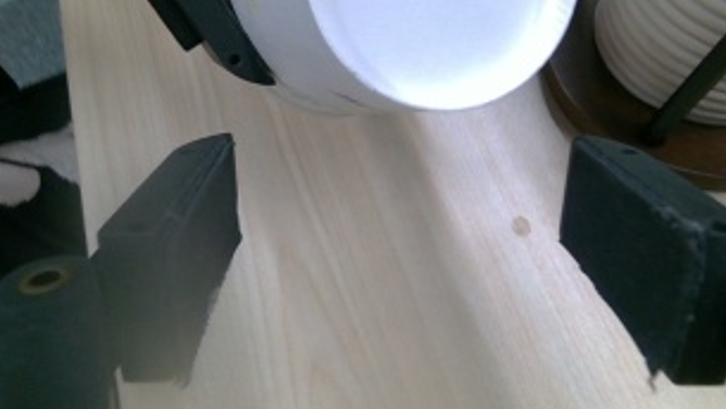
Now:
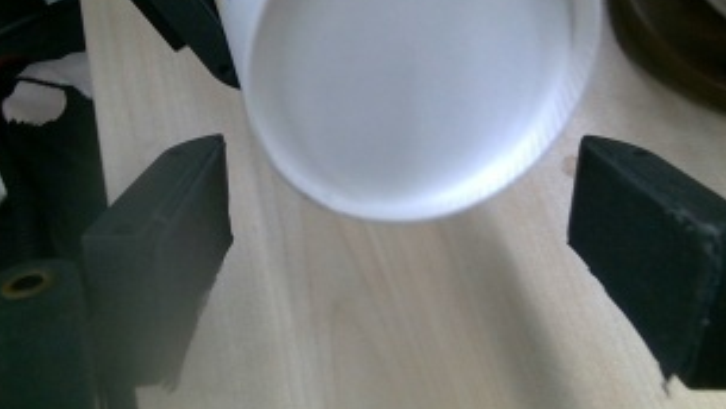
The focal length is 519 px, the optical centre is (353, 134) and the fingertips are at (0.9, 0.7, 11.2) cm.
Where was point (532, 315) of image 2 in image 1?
[493, 364]
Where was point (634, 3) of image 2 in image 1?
[563, 85]
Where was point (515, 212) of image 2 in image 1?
[473, 270]
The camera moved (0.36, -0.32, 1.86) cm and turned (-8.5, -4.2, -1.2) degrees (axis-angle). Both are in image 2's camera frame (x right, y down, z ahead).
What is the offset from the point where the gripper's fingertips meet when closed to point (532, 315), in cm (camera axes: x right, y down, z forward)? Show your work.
Match in image 1: (493, 364)
Lens distortion: small
Without the rotation = (493, 364) rotated by (8.5, 4.2, 1.2) degrees = (522, 284)
Parallax in y = 284 - 315 = -31 px
Pixels from centre = 284 - 134 = 150 px
Depth = (focal length · move down - pixels from centre · move ahead) / parallax = (519 · (-0.32) - 150 · 1.86) / (-31) = (-166.08 - 279) / (-31) = -445.08 / (-31) = 14.4 cm
Right of the camera = (x - centre x) · depth / focal length = (532 - 353) · 14.4 / 519 = 5.0 cm
Down from the camera = (y - centre y) · depth / focal length = (315 - 134) · 14.4 / 519 = 5.0 cm
Offset = (right, down, depth) - fingertips = (5.0, 5.0, 14.4) - (0.9, 0.7, 11.2) = (4.1, 4.3, 3.2) cm
Would the fingertips close on that exact spot? no
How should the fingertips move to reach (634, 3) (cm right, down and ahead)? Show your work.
Match in image 1: (563, 85)
Lens distortion: small, but there's too little parallax to triangulate reliably
Estimated depth ≈ 15.2 cm
Right of the camera = (x - centre x) · depth / focal length = (634 - 353) · 15.2 / 519 = 8.2 cm
Down from the camera = (y - centre y) · depth / focal length = (3 - 134) · 15.2 / 519 = -3.8 cm
Offset = (right, down, depth) - fingertips = (8.2, -3.8, 15.2) - (0.9, 0.7, 11.2) = (7.3, -4.5, 4.0) cm
Would the fingertips close on that exact spot? no
